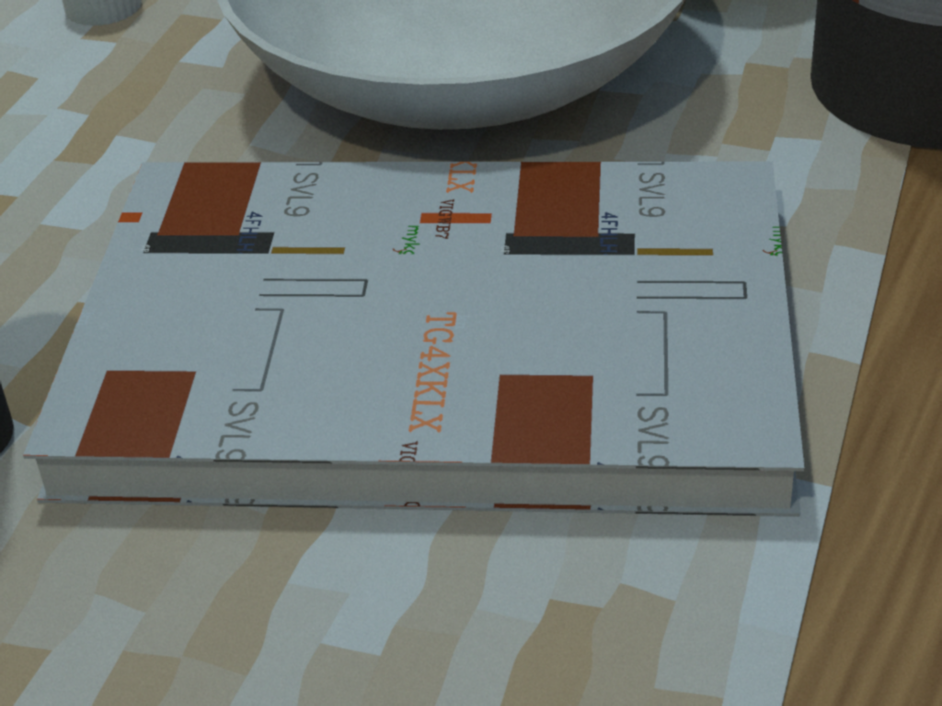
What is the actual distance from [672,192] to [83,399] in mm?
165

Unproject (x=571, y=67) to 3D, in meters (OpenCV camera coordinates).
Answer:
(0.028, -0.079, 0.463)

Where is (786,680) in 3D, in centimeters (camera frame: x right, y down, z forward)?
(6.5, 6.7, 34.4)

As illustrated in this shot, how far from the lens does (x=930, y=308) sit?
43.4 cm

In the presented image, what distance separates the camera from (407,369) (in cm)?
40.2

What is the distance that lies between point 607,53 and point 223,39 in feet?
0.51

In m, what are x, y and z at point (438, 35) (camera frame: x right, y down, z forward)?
(-0.011, -0.104, 0.546)

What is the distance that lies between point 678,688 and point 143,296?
0.570 feet

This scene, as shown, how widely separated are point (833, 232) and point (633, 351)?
90mm

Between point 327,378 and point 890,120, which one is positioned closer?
point 327,378

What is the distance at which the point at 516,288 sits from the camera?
0.42 m

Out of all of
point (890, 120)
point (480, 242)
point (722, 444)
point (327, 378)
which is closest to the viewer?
point (722, 444)

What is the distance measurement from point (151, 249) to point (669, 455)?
0.15m

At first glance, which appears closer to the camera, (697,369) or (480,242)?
(697,369)

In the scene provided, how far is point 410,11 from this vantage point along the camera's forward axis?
55.9 cm

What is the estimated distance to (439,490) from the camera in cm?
38.5

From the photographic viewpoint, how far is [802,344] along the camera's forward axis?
0.42m

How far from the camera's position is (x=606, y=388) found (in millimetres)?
393

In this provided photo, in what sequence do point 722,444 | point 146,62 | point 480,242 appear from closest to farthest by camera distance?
1. point 722,444
2. point 480,242
3. point 146,62

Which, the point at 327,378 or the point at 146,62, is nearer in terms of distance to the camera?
the point at 327,378

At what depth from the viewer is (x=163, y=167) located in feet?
1.56

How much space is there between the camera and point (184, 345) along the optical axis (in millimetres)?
413

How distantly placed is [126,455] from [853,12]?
0.24 meters
